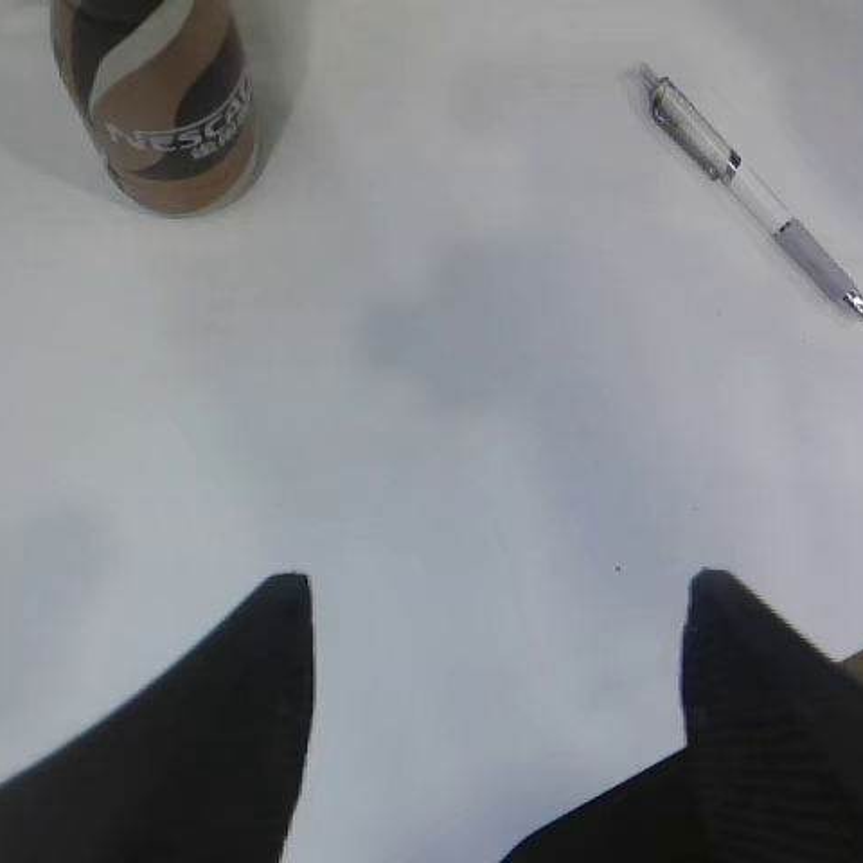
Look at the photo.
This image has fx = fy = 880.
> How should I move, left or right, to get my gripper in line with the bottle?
Confirmed: left.
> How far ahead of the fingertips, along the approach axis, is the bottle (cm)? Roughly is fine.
About 17 cm.
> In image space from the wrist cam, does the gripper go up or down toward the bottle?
Needs to go up.
